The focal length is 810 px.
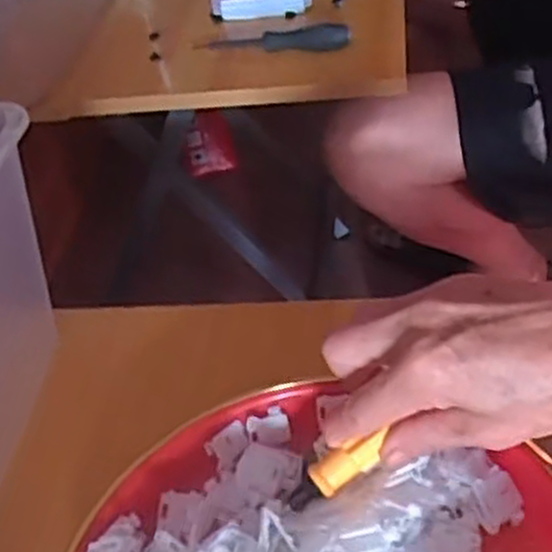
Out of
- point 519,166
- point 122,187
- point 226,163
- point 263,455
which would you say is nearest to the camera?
point 263,455

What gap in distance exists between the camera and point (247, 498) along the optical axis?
0.38 m

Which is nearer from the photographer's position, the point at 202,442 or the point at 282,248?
the point at 202,442

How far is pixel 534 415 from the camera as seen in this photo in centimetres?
30.6

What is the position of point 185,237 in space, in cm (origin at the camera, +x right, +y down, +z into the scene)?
(-13.7, -5.9, 124.9)

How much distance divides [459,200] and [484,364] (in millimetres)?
520

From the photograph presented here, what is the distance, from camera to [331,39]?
0.69 metres

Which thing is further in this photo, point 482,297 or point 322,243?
point 322,243

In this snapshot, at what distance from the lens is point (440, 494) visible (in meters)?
0.35

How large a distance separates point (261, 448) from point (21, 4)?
0.64 metres

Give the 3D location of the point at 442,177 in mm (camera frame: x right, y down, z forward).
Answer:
(156, -91, 747)

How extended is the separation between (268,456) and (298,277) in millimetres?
964

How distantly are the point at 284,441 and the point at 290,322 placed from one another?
8.8cm

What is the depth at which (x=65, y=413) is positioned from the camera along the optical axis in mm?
466

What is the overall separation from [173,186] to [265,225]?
0.41 m

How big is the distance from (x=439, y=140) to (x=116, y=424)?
39.6cm

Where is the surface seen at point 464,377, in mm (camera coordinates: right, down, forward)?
(71, 38, 303)

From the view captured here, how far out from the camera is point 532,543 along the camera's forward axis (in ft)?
1.13

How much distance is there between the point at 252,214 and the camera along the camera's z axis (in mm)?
1385

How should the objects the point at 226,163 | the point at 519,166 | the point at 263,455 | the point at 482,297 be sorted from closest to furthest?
1. the point at 482,297
2. the point at 263,455
3. the point at 519,166
4. the point at 226,163

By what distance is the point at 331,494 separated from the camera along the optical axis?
13.93 inches

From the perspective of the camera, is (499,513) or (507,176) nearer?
(499,513)

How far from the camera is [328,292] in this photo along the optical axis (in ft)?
4.38
